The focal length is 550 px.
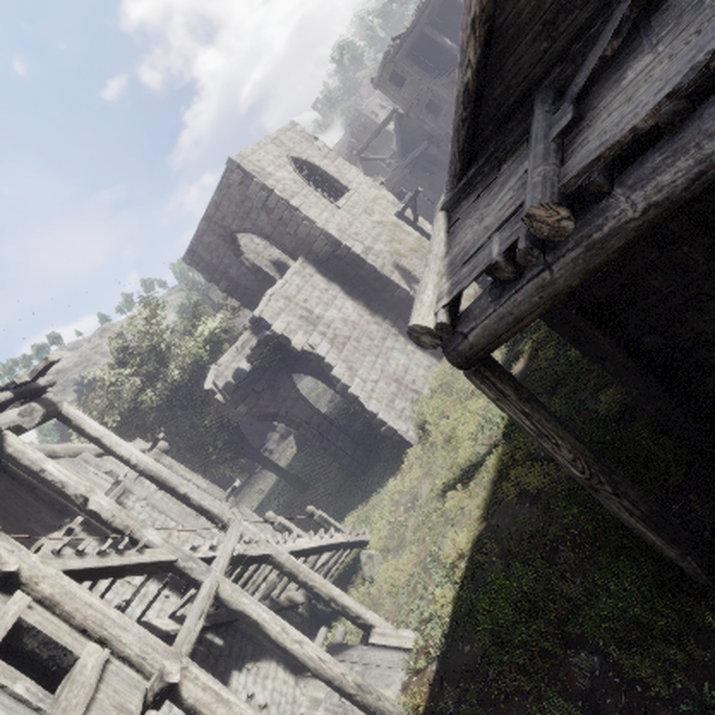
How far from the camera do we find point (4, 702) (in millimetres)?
6446

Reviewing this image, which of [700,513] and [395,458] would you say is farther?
[395,458]

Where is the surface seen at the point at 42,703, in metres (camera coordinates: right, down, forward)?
(-3.74, 4.03, 6.64)

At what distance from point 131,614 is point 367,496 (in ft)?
30.3

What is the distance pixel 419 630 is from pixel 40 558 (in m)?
7.85

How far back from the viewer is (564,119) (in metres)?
5.45

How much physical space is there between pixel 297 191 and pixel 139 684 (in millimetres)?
17742

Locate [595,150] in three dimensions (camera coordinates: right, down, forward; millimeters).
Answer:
(2053, -1825, 4782)

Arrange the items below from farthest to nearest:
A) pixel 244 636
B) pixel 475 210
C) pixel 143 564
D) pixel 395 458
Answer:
pixel 395 458, pixel 244 636, pixel 143 564, pixel 475 210

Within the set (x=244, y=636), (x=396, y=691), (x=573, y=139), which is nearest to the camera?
(x=573, y=139)

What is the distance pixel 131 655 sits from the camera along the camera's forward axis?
26.3 ft

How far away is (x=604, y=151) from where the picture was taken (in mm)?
4632

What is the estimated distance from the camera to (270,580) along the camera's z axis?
15870 millimetres

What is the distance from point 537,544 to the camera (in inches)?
414

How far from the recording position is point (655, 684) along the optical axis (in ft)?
24.1

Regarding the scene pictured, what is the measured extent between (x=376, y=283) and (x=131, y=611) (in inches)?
556

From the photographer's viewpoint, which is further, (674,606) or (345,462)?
(345,462)

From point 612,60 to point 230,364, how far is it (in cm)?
1719

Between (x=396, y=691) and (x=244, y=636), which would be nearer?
(x=396, y=691)

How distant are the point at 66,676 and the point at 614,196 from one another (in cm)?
878

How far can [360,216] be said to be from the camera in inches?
906

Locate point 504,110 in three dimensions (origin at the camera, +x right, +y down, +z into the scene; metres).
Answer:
(1.83, -3.12, 6.76)

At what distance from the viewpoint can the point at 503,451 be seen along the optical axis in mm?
13952
